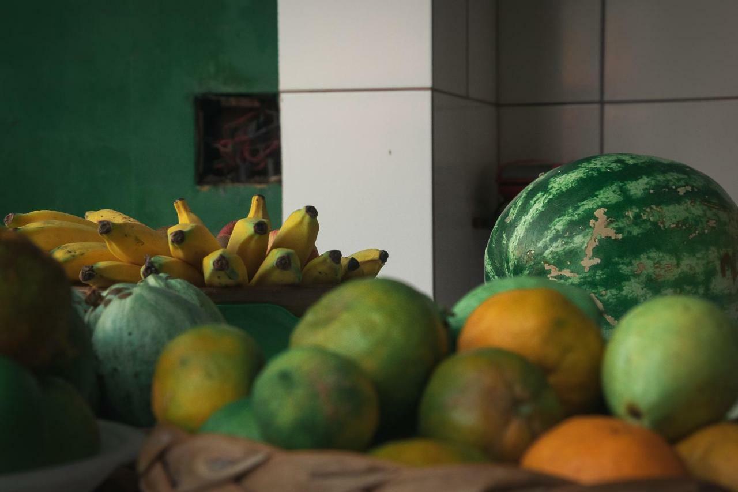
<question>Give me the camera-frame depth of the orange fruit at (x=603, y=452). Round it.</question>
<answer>69 centimetres</answer>
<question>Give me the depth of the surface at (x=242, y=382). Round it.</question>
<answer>77 centimetres</answer>
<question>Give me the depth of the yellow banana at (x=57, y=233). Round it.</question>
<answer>133 centimetres</answer>
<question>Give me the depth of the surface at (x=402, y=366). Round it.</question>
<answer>75 centimetres</answer>
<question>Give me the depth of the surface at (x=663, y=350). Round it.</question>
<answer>74 centimetres</answer>
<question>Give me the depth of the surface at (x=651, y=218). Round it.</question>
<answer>126 centimetres</answer>
